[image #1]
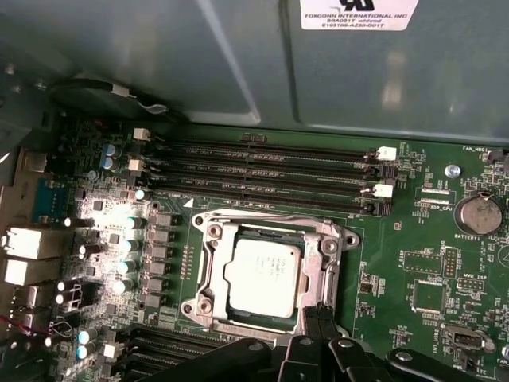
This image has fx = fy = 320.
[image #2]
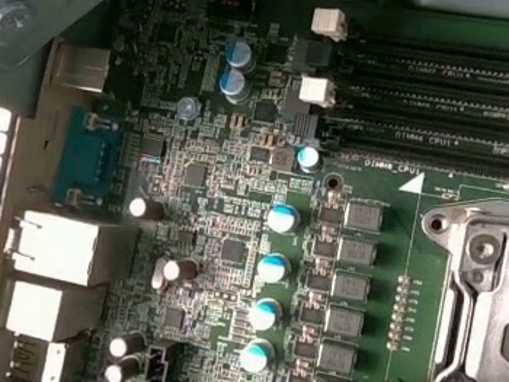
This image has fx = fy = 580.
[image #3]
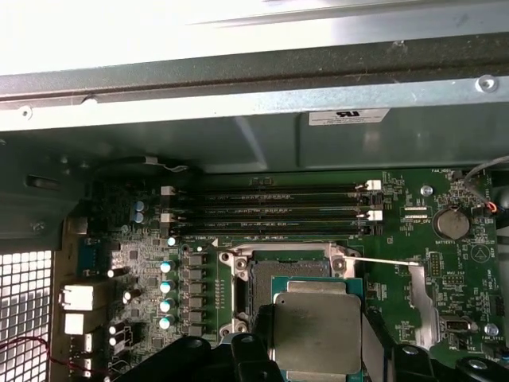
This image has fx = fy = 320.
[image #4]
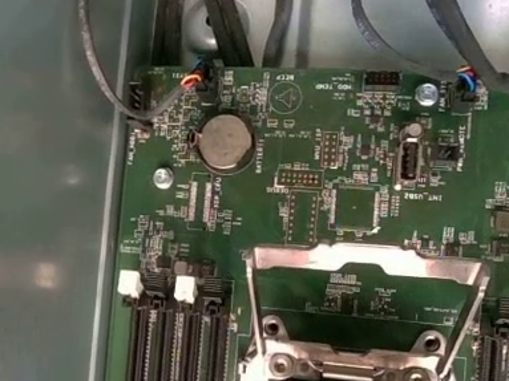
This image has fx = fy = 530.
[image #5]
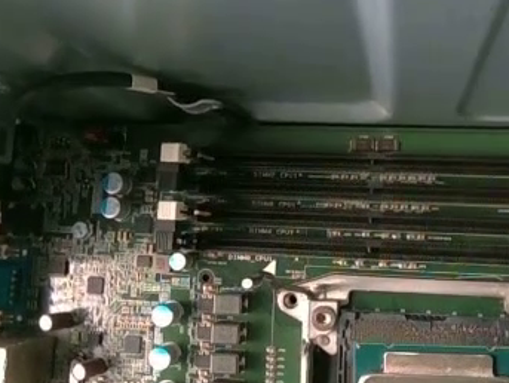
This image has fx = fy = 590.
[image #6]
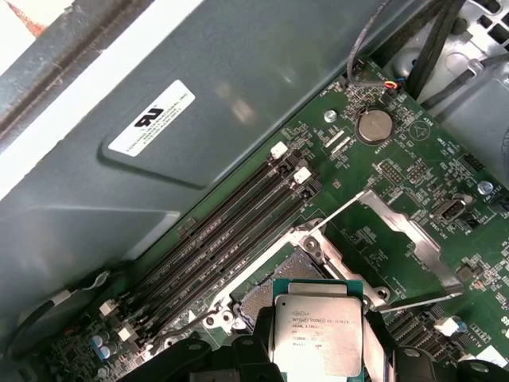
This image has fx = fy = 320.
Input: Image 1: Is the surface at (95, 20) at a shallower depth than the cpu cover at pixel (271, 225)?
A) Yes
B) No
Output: A) Yes
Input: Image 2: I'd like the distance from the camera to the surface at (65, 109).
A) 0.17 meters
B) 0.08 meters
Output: A) 0.17 meters
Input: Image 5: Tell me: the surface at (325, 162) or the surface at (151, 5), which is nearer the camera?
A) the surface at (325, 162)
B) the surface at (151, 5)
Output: B) the surface at (151, 5)
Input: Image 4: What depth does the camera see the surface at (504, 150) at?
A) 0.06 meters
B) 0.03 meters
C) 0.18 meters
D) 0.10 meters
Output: C) 0.18 meters
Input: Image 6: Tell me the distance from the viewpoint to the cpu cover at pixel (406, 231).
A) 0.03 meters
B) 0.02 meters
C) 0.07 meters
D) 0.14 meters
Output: D) 0.14 meters
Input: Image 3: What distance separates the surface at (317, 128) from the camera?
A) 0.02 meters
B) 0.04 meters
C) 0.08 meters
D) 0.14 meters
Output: D) 0.14 meters
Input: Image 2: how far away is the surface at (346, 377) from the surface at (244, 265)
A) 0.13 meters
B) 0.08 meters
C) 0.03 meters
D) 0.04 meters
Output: D) 0.04 meters
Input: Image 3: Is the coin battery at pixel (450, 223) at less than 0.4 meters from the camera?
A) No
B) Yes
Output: B) Yes
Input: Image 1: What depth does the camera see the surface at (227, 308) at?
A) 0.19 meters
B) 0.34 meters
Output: A) 0.19 meters
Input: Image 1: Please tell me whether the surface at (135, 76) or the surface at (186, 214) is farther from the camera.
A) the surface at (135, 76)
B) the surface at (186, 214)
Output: B) the surface at (186, 214)
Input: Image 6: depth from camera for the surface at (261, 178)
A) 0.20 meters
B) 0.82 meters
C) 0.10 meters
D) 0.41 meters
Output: A) 0.20 meters
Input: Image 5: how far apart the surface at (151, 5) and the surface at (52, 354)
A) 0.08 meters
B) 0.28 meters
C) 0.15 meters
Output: C) 0.15 meters
